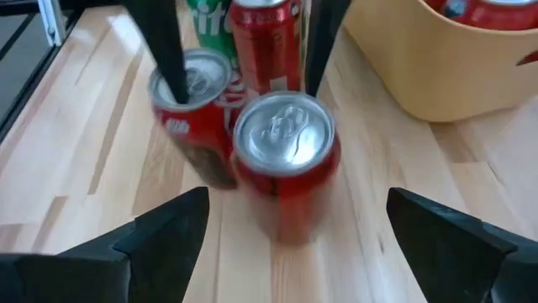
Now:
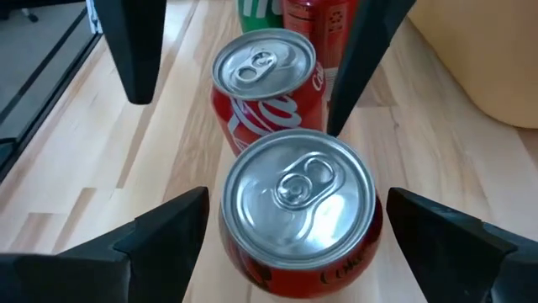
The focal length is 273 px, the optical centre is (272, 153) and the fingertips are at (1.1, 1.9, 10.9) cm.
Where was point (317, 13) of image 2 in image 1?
[260, 34]
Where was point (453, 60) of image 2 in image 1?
[380, 66]
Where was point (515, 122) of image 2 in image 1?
[428, 117]
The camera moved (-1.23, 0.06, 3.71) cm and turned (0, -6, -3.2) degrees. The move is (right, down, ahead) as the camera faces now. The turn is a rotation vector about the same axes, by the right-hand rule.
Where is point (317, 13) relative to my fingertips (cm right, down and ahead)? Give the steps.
Same point in image 1: (260, 34)
Lens distortion: small
With the camera's turn undone = (260, 34) rotated by (0, 6, 3.2) degrees = (295, 34)
Disparity in x = 295 - 317 = -22 px
Pixels from centre = 295 - 272 = 23 px
Depth = (focal length · move right - pixels from centre · move ahead) / disparity = (273 · (-1.23) - 23 · 3.71) / (-22) = (-335.79 - 85.33) / (-22) = -421.12 / (-22) = 19.1 cm
Right of the camera = (x - centre x) · depth / focal length = (317 - 272) · 19.1 / 273 = 3.1 cm
Down from the camera = (y - centre y) · depth / focal length = (13 - 153) · 19.1 / 273 = -9.8 cm
From the fingertips = (right, down, depth) - fingertips = (3.1, -9.8, 19.1) - (1.1, 1.9, 10.9) = (2.0, -11.7, 8.2) cm
Between the fingers? no
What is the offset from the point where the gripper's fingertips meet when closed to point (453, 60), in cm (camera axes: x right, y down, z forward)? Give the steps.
Same point in image 1: (380, 66)
Lens distortion: small
With the camera's turn undone = (380, 66) rotated by (0, 6, 3.2) degrees = (420, 69)
Disparity in x = 420 - 453 = -33 px
Pixels from centre = 420 - 272 = 148 px
Depth = (focal length · move right - pixels from centre · move ahead) / disparity = (273 · (-1.23) - 148 · 3.71) / (-33) = (-335.79 - 549.08) / (-33) = -884.87 / (-33) = 26.8 cm
Right of the camera ≈ 17.9 cm
Down from the camera ≈ -9.3 cm
From the fingertips = (right, down, depth) - fingertips = (17.9, -9.3, 26.8) - (1.1, 1.9, 10.9) = (16.8, -11.2, 15.9) cm
Between the fingers? no
